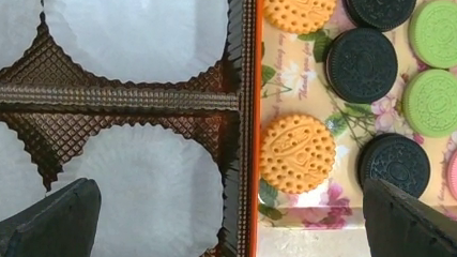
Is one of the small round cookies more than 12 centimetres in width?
No
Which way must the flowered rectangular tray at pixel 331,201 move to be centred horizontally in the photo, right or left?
Left
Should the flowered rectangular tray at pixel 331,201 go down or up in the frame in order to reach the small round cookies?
Up
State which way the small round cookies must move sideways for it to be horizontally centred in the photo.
Left
